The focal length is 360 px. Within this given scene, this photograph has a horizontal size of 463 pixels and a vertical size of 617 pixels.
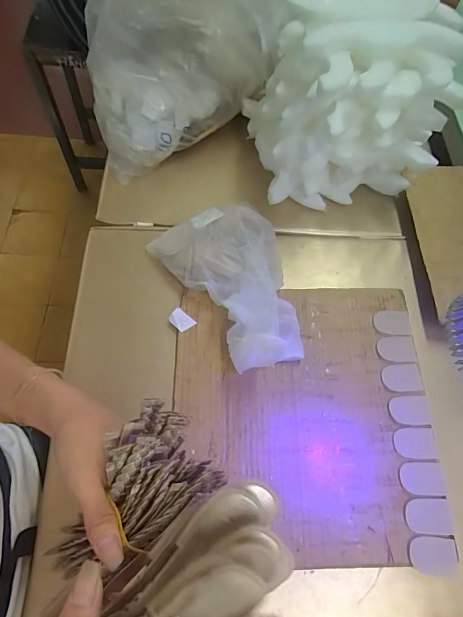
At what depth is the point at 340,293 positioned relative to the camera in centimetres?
46.7

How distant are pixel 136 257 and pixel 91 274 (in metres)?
0.06

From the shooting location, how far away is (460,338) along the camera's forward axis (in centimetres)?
19.4

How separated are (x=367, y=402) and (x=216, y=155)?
0.42 m

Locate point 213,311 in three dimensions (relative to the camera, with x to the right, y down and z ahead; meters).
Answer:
(-0.021, 0.006, 0.443)

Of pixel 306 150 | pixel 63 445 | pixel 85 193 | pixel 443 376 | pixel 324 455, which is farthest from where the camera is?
pixel 85 193

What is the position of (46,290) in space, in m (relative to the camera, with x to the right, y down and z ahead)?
(-0.601, -0.052, 1.214)

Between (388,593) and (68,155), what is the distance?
4.612 ft

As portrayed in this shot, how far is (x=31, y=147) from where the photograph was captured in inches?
54.24

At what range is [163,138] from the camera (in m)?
0.53

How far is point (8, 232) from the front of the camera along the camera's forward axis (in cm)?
132.4

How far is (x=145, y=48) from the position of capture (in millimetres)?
486

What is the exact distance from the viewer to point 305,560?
32.7 cm

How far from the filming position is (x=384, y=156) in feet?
1.59

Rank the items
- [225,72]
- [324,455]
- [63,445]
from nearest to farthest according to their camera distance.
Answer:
1. [63,445]
2. [324,455]
3. [225,72]

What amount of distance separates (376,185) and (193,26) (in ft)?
1.03

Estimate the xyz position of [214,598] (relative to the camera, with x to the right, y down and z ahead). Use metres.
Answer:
(-0.007, 0.126, 0.148)

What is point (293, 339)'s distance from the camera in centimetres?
42.1

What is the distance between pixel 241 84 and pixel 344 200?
222mm

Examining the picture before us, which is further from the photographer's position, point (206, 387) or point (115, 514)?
point (206, 387)

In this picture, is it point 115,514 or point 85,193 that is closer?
point 115,514

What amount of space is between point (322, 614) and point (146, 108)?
0.60 meters
